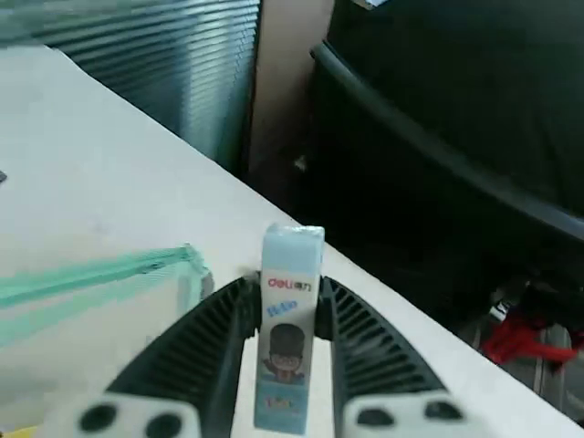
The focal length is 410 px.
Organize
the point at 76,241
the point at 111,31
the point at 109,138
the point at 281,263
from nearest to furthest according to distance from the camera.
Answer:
the point at 281,263, the point at 76,241, the point at 109,138, the point at 111,31

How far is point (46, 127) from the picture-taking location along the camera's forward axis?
0.568m

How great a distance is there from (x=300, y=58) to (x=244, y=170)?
15.97 inches

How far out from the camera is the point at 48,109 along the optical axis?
0.594m

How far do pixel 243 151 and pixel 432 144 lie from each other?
0.910 meters

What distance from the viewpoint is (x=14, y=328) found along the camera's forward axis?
388 millimetres

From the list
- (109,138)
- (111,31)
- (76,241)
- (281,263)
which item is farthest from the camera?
(111,31)

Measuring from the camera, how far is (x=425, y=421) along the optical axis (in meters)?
0.074

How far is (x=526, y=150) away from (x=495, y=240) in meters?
0.142

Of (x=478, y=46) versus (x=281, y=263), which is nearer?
(x=281, y=263)

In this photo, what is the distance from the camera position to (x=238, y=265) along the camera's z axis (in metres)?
0.517

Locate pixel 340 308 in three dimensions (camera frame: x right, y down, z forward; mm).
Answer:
(11, 26, 118)

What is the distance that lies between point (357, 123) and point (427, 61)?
176 mm

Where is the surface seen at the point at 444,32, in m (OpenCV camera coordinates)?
(0.225, -0.293, 0.646)

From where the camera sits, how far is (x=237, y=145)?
1.396m

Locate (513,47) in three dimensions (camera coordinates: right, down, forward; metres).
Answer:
(0.308, -0.249, 0.598)

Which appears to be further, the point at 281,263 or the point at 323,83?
the point at 323,83

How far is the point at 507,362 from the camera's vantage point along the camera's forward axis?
4.694 ft

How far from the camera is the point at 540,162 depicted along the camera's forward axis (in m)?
0.617

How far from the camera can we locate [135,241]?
0.495 meters

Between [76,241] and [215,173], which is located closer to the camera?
[76,241]

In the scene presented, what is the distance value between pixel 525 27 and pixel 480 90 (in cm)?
10.0

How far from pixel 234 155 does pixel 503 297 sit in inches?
38.50
